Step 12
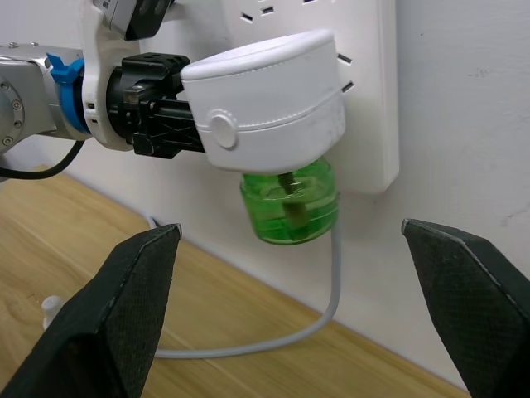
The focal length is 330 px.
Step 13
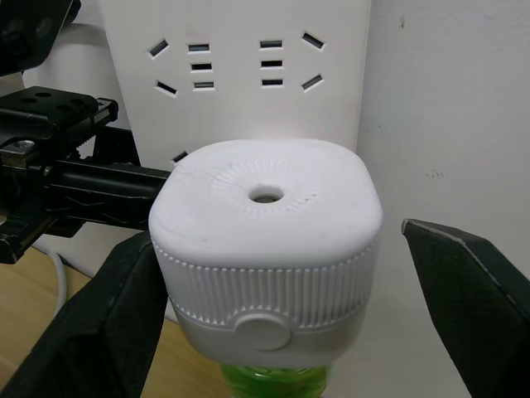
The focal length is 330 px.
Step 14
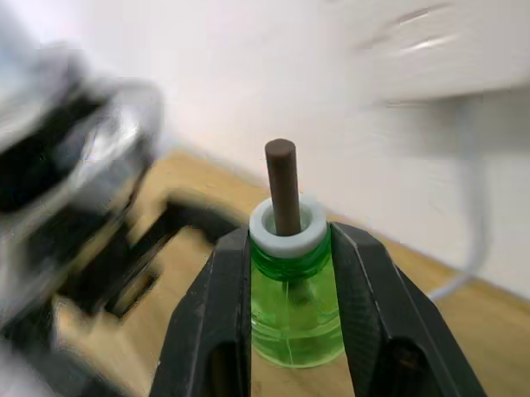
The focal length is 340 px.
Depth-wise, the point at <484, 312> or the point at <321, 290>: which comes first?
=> The point at <321, 290>.
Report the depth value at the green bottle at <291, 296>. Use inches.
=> Roughly 3.8 inches.
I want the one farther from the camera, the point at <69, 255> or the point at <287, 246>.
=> The point at <69, 255>.
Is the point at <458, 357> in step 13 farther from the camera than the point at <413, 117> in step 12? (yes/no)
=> No.
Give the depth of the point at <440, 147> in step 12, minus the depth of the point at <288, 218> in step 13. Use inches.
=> 5.1 inches.
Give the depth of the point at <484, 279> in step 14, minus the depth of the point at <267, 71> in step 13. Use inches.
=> 6.8 inches.
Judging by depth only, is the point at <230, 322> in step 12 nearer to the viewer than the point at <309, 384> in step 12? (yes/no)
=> No.
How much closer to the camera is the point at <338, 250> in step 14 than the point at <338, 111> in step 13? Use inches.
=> 1.1 inches.
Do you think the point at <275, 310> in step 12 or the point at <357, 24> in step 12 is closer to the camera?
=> The point at <357, 24> in step 12.
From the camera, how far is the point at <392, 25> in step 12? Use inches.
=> Roughly 6.3 inches.
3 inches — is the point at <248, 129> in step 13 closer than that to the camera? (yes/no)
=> No.
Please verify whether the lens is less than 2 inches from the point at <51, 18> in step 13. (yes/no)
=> No.
